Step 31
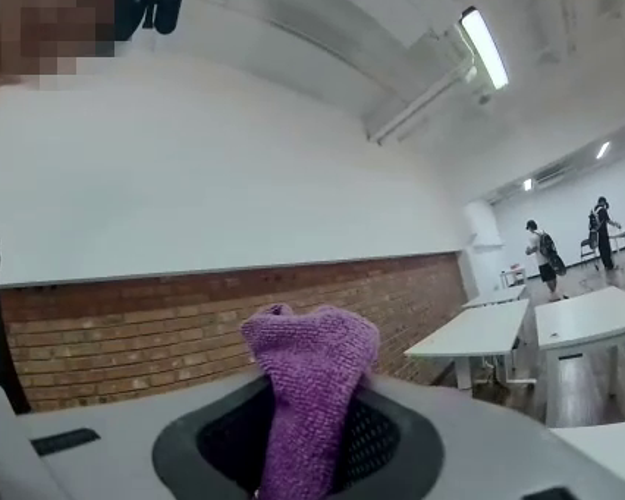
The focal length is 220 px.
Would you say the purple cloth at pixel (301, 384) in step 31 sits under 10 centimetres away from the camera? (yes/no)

Yes.

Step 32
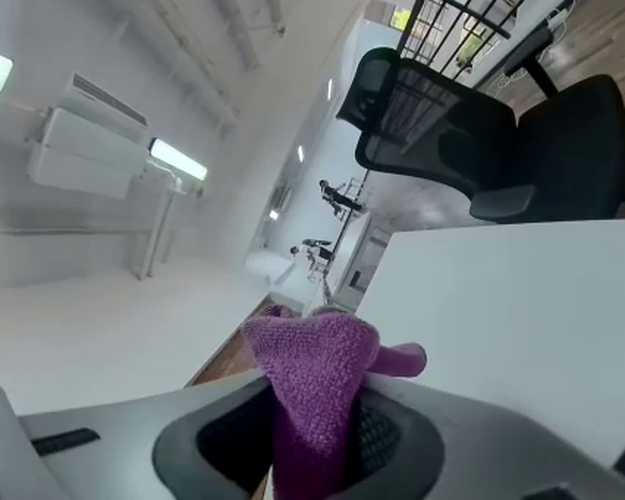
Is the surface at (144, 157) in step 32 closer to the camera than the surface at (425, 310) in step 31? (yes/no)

Yes.

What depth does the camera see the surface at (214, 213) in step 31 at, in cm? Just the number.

107.3

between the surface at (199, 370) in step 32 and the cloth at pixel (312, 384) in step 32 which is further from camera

surface at (199, 370) in step 32

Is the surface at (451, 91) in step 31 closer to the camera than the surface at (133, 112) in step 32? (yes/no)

No.

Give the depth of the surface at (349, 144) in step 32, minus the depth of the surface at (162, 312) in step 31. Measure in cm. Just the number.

460.4

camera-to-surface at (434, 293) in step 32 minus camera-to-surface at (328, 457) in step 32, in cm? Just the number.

37.1

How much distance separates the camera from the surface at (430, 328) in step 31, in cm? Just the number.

210.6

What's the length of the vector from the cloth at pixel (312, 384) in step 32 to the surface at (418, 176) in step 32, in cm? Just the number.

86.5

